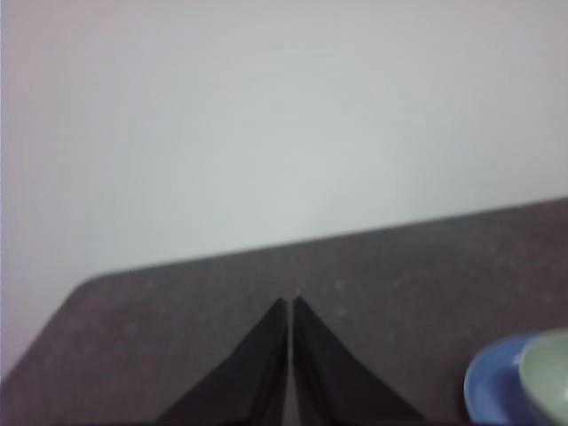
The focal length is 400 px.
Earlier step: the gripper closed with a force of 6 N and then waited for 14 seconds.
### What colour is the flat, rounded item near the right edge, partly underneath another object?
Blue

### What distance is the spot at pixel (325, 27) from the camera at?
26.2 inches

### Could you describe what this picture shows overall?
A dark surface stretches across the lower part of the view, with a plain greyish backdrop above it. At the lower right, a pale greenish rounded item overlaps a blue dish-like one, both cut off by the edge. Dark, blurry gripper parts poke up from the bottom of the frame.

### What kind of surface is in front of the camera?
It is a dark, plain surface with a pale, blank area behind it.

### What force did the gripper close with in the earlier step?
The gripper closed with a force of 6 N.

### What is the distance between the spot at pixel (323, 232) and the spot at (547, 374), measured point to point?
18.6 inches

### I need to know which is nearer the camera, the spot at pixel (323, 232) or the spot at (547, 374).
the spot at (547, 374)

### Estimate the camera's range to the plate at (490, 390).
14.7 inches

